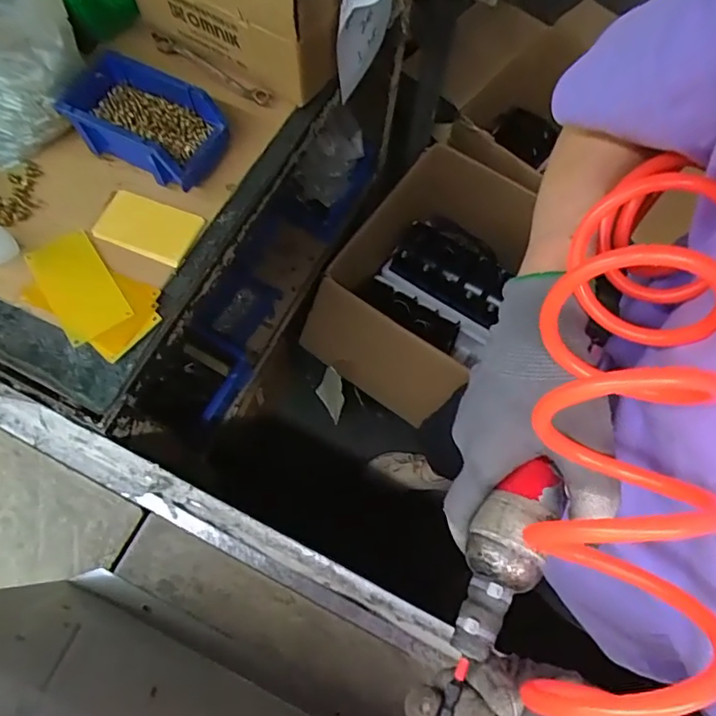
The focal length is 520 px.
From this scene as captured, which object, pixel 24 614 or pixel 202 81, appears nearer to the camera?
pixel 24 614

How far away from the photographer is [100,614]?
0.47m

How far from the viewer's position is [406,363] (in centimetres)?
100.2

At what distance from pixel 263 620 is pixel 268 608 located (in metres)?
0.01

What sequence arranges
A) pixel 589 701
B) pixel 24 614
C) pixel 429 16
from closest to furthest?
pixel 589 701 → pixel 24 614 → pixel 429 16

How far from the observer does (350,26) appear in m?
0.63

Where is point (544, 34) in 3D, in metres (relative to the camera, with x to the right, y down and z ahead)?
(0.431, -0.747, 1.195)

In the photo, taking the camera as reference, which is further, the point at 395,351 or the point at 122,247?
the point at 395,351

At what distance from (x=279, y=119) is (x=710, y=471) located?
23.95 inches

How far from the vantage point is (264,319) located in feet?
3.28

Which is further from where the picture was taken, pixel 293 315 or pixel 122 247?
pixel 293 315

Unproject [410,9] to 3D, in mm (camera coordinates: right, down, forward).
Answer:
(80, -533, 792)

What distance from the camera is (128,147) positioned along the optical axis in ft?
1.91

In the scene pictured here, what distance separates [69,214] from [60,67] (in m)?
0.16

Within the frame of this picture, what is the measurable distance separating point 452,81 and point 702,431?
106.6cm

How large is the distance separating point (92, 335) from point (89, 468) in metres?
0.14

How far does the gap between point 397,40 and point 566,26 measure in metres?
0.66

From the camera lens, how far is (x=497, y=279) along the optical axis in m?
1.24

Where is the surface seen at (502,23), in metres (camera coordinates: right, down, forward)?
(0.320, -0.740, 1.145)

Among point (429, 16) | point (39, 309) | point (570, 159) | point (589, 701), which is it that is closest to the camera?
point (589, 701)

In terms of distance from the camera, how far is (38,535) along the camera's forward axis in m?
0.51

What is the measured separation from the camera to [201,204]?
604 millimetres

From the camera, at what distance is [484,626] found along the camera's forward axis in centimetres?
25.2
